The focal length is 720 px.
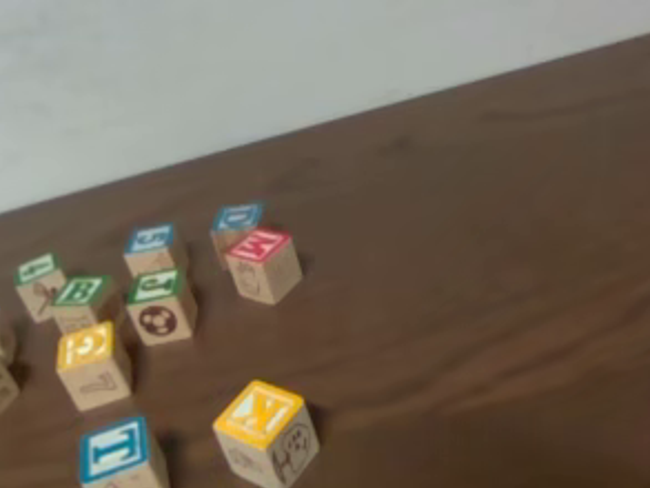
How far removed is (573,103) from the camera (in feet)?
1.789

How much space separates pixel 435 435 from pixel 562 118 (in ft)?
0.996

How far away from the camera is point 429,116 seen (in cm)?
58.0

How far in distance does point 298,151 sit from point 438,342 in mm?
266

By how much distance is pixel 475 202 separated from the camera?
45.9 centimetres

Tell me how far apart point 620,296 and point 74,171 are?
1.465 ft

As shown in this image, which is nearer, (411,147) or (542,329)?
(542,329)

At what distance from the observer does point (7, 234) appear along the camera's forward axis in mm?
579

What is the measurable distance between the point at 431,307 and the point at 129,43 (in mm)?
338

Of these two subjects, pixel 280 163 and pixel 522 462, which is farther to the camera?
pixel 280 163

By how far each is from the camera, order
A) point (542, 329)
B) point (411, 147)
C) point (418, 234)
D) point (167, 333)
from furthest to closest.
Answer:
point (411, 147), point (418, 234), point (167, 333), point (542, 329)

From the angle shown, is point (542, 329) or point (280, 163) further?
point (280, 163)

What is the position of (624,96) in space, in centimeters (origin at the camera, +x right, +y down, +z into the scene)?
(21.5, -10.6, 53.4)

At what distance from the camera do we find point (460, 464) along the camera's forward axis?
11.65 inches

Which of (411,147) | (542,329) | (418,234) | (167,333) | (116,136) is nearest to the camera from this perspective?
(542,329)

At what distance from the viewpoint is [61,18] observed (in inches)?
21.47

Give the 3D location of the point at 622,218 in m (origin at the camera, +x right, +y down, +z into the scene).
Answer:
(0.164, -0.014, 0.412)

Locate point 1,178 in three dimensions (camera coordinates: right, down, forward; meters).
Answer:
(-0.281, -0.057, 0.603)

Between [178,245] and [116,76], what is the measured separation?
19.7 cm

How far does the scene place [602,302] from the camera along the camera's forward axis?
1.174 feet

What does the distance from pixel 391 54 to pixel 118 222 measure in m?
0.261

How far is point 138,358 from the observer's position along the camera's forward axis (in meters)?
0.401

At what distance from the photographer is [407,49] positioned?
1.969 feet
